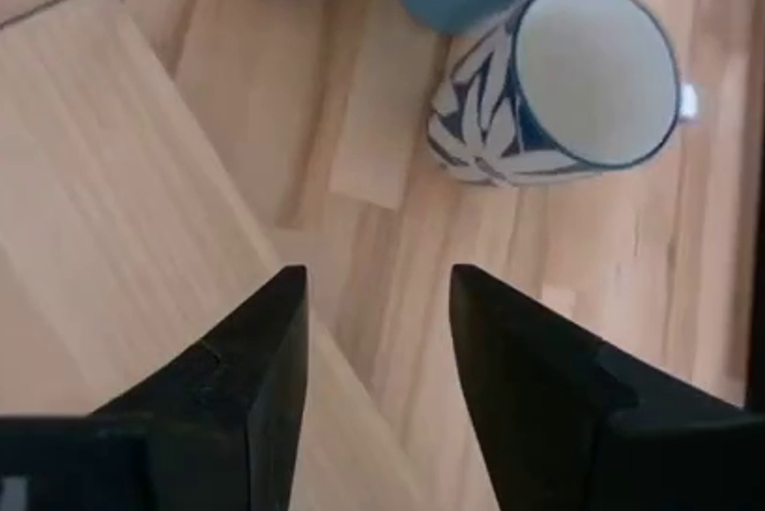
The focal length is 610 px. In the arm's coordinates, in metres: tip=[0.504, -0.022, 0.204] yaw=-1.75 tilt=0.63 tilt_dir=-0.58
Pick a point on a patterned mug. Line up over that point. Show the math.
Patterned mug: pixel (556, 87)
Going straight down, the gripper lands at: (236, 305)
Error right in the picture ≈ 0.121 m
Error up in the picture ≈ 0.091 m
Picture right, in the arm's axes = (cos(yaw), sin(yaw)) = (cos(-1.75), sin(-1.75)) = (-0.178, -0.984)
Picture up, in the arm's axes = (-sin(yaw), cos(yaw)) = (0.984, -0.178)
Move = error right × picture right + error up × picture up = 0.121 × (-0.178, -0.984) + 0.091 × (0.984, -0.178) = (0.068, -0.135) m
New position = tip + move = (0.504, -0.022) + (0.068, -0.135) = (0.572, -0.157) m
Length of the move = √(0.068² + (-0.135)²) = 0.151 m
Lined up already (within 0.02 m)? 0.151 ≥ 0.02, so no
